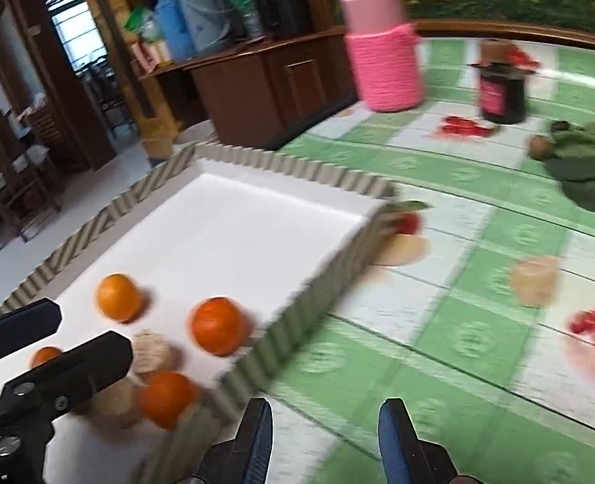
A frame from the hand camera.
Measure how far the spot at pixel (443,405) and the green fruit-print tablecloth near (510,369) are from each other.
Roughly 39 millimeters
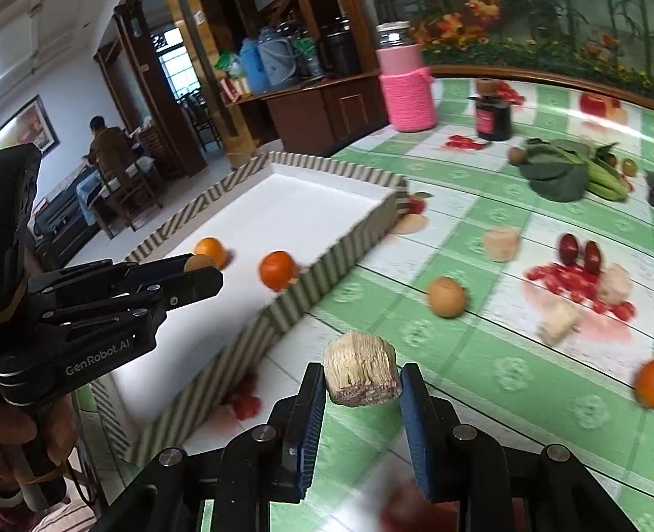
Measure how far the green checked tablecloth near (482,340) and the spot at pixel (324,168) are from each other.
Roughly 256 millimeters
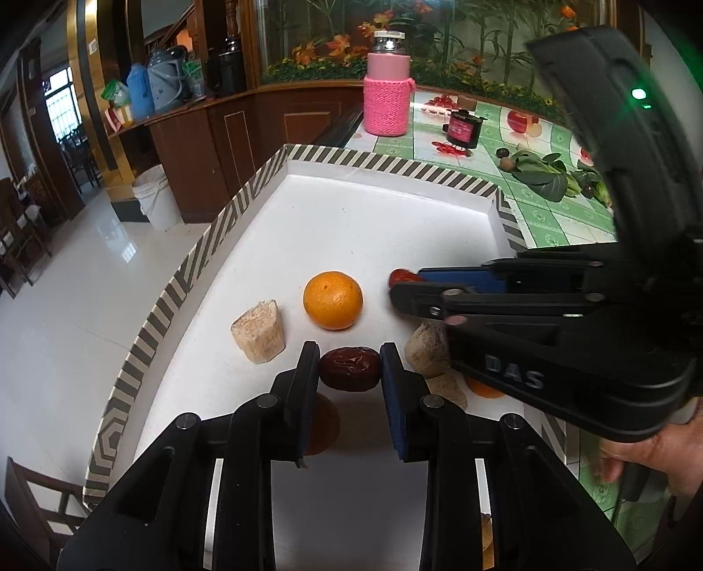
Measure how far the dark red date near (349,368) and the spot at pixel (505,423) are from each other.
Roughly 68 millimeters
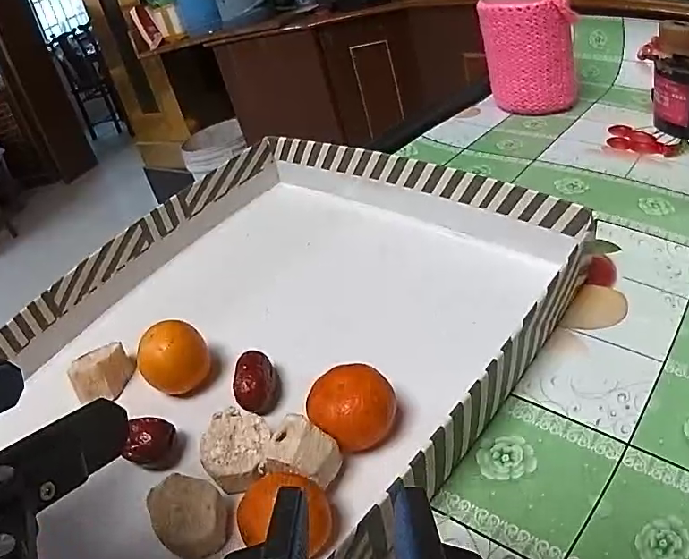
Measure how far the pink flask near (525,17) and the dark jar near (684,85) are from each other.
Roughly 133 millimeters
